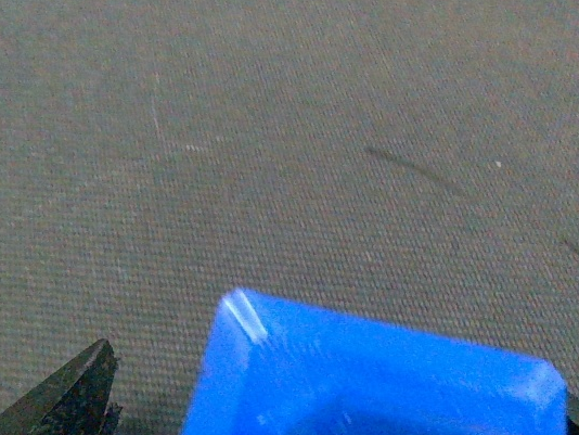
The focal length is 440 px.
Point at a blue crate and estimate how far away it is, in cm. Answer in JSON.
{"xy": [466, 414], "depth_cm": 5.5}
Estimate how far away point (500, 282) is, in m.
0.13
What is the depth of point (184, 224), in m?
0.13
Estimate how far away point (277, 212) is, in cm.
13.7
